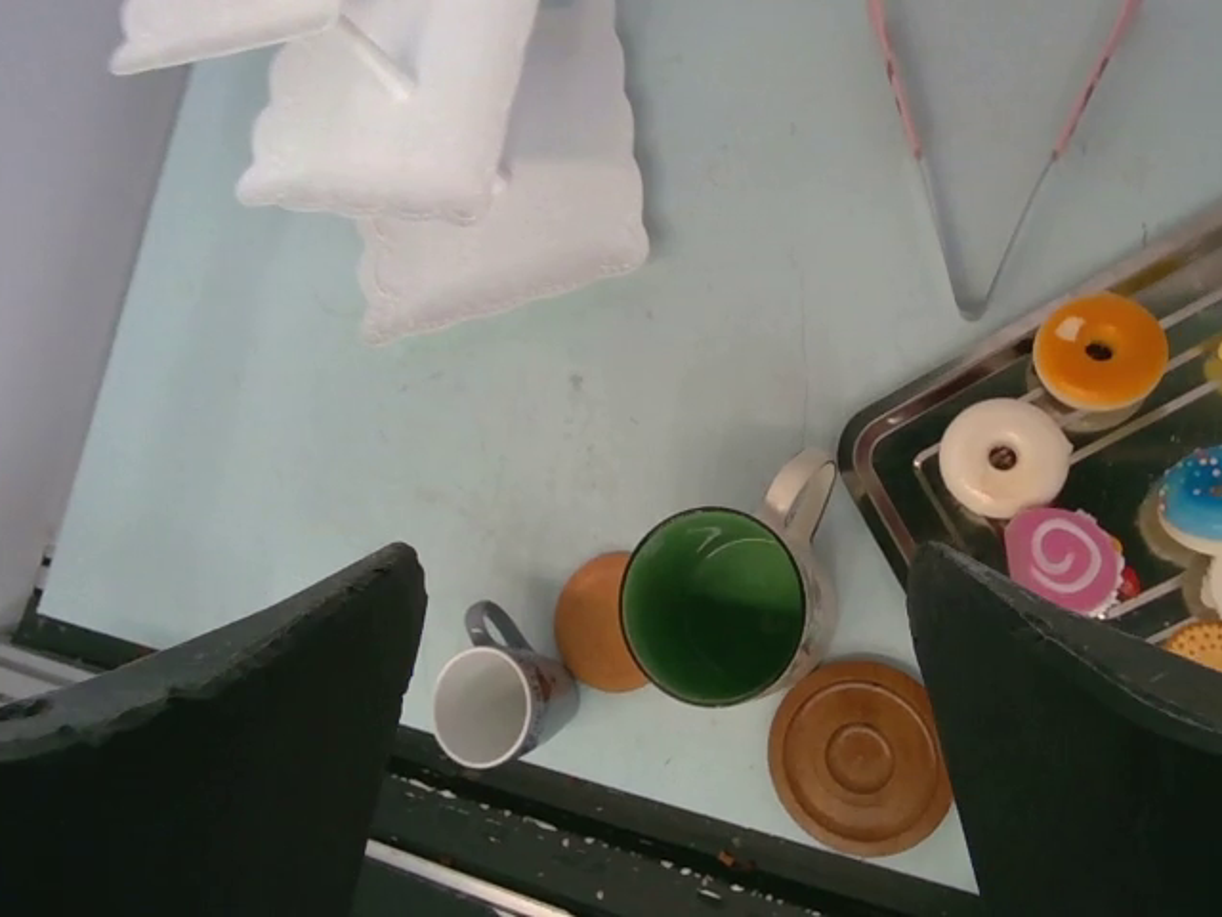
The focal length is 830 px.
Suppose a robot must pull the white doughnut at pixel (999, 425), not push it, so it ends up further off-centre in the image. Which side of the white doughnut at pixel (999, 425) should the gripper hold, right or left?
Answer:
right
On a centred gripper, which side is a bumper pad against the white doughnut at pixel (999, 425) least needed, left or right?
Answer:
left
